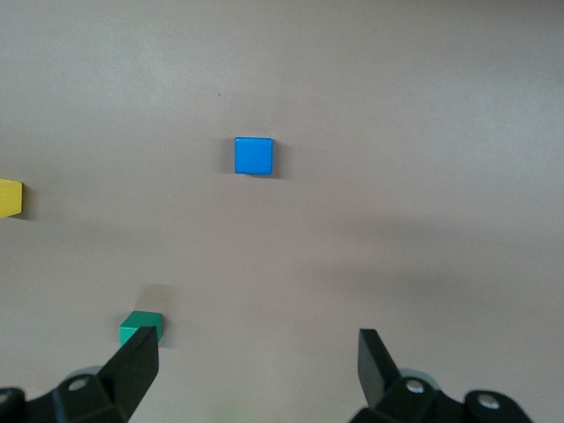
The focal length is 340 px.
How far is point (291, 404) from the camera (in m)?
0.620
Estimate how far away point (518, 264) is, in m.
0.555
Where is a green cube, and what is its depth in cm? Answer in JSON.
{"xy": [137, 319], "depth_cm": 55.8}
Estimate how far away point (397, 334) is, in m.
0.585
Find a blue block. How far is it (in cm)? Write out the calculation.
Location: (253, 152)
Endpoints: (234, 155), (272, 155)
Apparent size = 272 - 234 = 38 px
Actual size ≈ 5.2 cm
Distance = focal length · actual size / apparent size = 340 · 5.2 / 38 = 46.5 cm
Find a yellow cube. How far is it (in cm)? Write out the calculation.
Location: (11, 189)
Endpoints: (11, 181), (11, 215)
Apparent size = 215 - 181 = 34 px
Actual size ≈ 5.2 cm
Distance = focal length · actual size / apparent size = 340 · 5.2 / 34 = 52.0 cm
